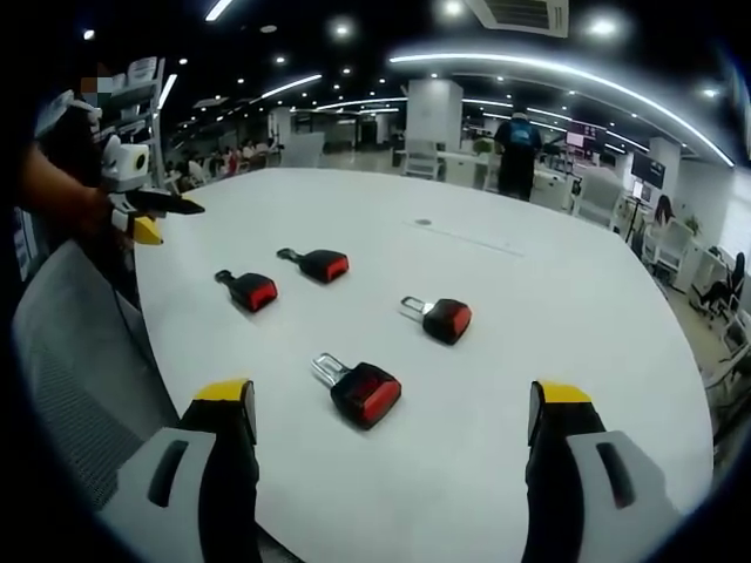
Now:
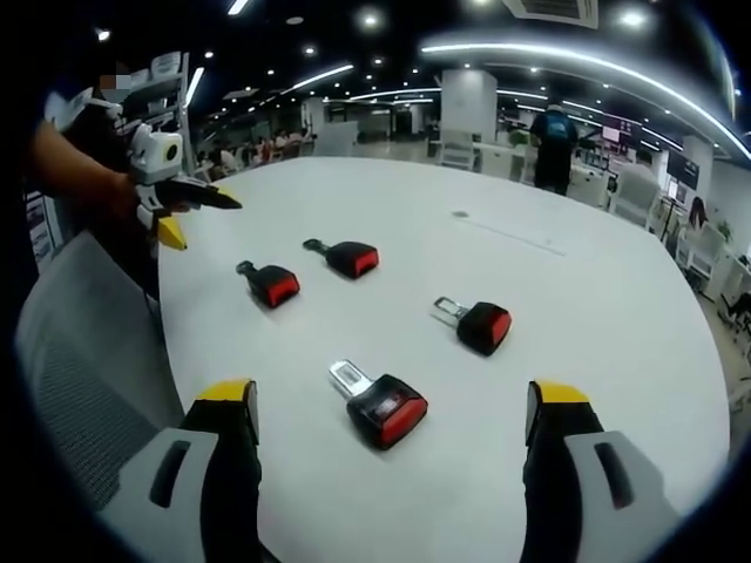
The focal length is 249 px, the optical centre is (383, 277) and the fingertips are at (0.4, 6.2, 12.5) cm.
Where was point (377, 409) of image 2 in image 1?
[357, 391]
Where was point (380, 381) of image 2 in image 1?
[358, 368]
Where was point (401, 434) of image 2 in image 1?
[381, 413]
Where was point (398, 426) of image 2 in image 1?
[377, 405]
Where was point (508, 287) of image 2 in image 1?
[471, 287]
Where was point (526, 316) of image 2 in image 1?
[487, 312]
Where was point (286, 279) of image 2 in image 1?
[265, 285]
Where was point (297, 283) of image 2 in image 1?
[275, 288]
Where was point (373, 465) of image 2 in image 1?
[356, 443]
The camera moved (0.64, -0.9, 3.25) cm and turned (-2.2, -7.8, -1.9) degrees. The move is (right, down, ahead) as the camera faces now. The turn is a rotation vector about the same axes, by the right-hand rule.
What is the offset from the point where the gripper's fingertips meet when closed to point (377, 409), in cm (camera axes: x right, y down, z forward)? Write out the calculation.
In image 1: (357, 391)
Lens distortion: too large to triangulate
Depth by eye ~ 16.2 cm
Right of the camera ~ -0.5 cm
Down from the camera ~ 9.5 cm
Offset = (right, down, depth) - fingertips = (-0.5, 9.5, 16.2) - (0.4, 6.2, 12.5) = (-0.9, 3.3, 3.7) cm
Is that point where the fingertips would close? no
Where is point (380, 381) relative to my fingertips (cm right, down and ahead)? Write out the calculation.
In image 1: (358, 368)
Lens distortion: too large to triangulate
Depth by eye ~ 18.4 cm
Right of the camera ~ -0.2 cm
Down from the camera ~ 8.2 cm
Offset = (right, down, depth) - fingertips = (-0.2, 8.2, 18.4) - (0.4, 6.2, 12.5) = (-0.6, 2.0, 5.9) cm
Is that point where the fingertips would close? no
